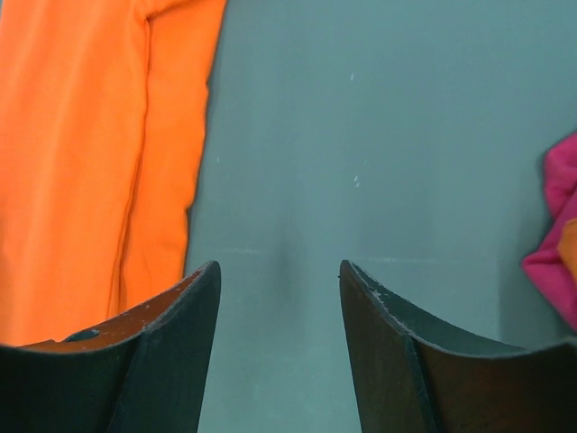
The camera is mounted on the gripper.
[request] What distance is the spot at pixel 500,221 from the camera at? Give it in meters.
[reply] 0.265
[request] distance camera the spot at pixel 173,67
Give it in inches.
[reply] 11.1
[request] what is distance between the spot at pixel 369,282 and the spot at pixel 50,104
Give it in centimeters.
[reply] 29.9
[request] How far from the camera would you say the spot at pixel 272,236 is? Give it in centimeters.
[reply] 27.1
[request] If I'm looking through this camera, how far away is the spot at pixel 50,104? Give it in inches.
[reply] 11.2
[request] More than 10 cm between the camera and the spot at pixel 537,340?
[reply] yes
